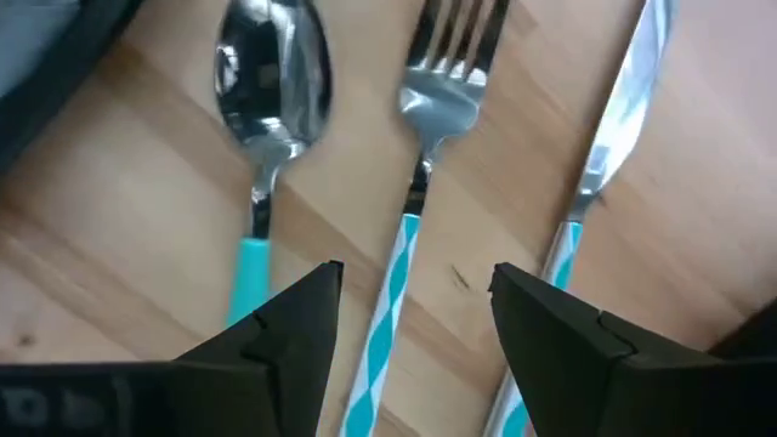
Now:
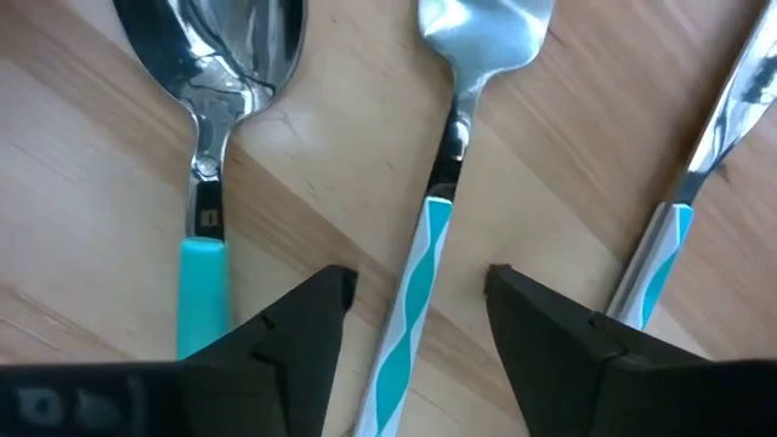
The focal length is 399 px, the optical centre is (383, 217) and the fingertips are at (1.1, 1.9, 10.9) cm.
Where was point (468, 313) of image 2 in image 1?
[433, 299]
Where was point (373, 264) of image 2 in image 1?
[366, 260]
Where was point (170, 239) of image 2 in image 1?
[233, 241]
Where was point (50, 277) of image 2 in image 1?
[152, 264]
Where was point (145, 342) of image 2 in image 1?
[204, 312]
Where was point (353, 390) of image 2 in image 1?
[351, 358]
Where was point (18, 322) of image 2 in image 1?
[111, 298]
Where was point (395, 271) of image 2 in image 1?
[382, 266]
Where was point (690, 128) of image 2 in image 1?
[576, 173]
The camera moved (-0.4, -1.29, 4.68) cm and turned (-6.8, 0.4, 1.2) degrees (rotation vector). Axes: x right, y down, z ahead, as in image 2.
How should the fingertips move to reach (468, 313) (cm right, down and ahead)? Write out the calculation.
In image 1: (433, 299)
Lens distortion: small
Corrected for the turn = (433, 299) rotated by (6.8, -0.4, -1.2) degrees = (431, 250)
Shift in y = 250 − 313 = -63 px
Pixels from centre = 250 − 217 = 33 px
Depth = (focal length × move down − pixels from centre × move ahead) ÷ shift = (399 × (-1.29) − 33 × 4.68) ÷ (-63) = (-514.71 − 154.44) ÷ (-63) = -669.15 ÷ (-63) = 10.6 cm
Right of the camera = (x − centre x) × depth ÷ focal length = (468 − 383) × 10.6 ÷ 399 = 2.3 cm
Down from the camera = (y − centre y) × depth ÷ focal length = (313 − 217) × 10.6 ÷ 399 = 2.6 cm
Offset = (right, down, depth) − fingertips = (2.3, 2.6, 10.6) − (1.1, 1.9, 10.9) = (1.2, 0.7, -0.3) cm
If I closed now, would that point be between the fingertips? yes
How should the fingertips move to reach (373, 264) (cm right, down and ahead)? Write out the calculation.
In image 1: (366, 260)
Lens distortion: small
Corrected for the turn = (366, 260) rotated by (6.8, -0.4, -1.2) degrees = (364, 213)
Shift in y = 213 − 264 = -51 px
Pixels from centre = 213 − 217 = -4 px
Depth = (focal length × move down − pixels from centre × move ahead) ÷ shift = (399 × (-1.29) − (-4) × 4.68) ÷ (-51) = (-514.71 − (-18.72)) ÷ (-51) = -495.99 ÷ (-51) = 9.7 cm
Right of the camera = (x − centre x) × depth ÷ focal length = (373 − 383) × 9.7 ÷ 399 = -0.2 cm
Down from the camera = (y − centre y) × depth ÷ focal length = (264 − 217) × 9.7 ÷ 399 = 1.1 cm
Offset = (right, down, depth) − fingertips = (-0.2, 1.1, 9.7) − (1.1, 1.9, 10.9) = (-1.3, -0.8, -1.2) cm
If I closed now, would that point be between the fingertips? maybe
